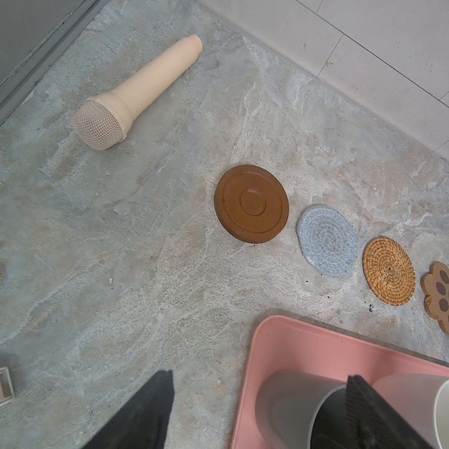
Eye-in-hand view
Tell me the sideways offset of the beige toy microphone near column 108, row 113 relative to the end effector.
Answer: The left-right offset of the beige toy microphone near column 108, row 113 with respect to the end effector is 16.9 centimetres to the left.
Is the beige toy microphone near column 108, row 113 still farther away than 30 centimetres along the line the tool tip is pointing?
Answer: No
